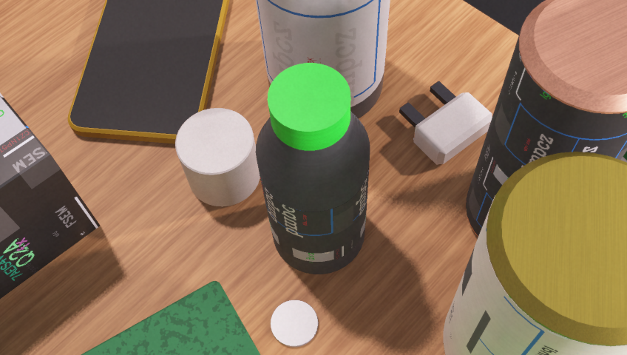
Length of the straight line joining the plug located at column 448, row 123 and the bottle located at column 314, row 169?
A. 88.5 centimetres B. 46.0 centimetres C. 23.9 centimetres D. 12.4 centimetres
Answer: D
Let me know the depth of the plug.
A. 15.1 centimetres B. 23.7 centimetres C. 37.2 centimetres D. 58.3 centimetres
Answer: C
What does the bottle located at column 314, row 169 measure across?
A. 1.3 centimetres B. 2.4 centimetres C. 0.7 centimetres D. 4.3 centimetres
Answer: D
